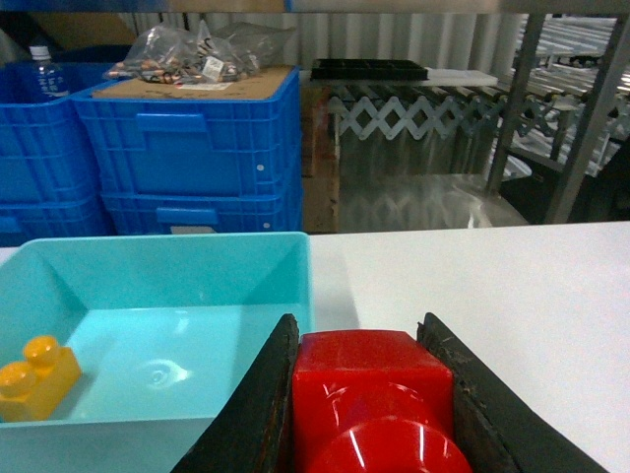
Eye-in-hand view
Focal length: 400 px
**How far from the camera would you say the red block at pixel column 371, row 393 is?
Options: 3 centimetres | 7 centimetres**
7 centimetres

**What depth would a depth sensor at the camera report for the point at column 310, row 123?
Options: 102 centimetres | 61 centimetres**
102 centimetres

**Depth-wise, how much farther is the point at column 138, row 385 than the point at column 366, row 437?
Options: 5 centimetres | 17 centimetres | 9 centimetres | 33 centimetres**
33 centimetres

**I'd like the distance from the camera to the point at column 240, row 429.
Options: 13 centimetres | 6 centimetres**
6 centimetres

**Which is at a greater distance from the camera, the point at column 28, row 385 or the blue box at pixel column 158, row 295?
Options: the blue box at pixel column 158, row 295 | the point at column 28, row 385**
the blue box at pixel column 158, row 295

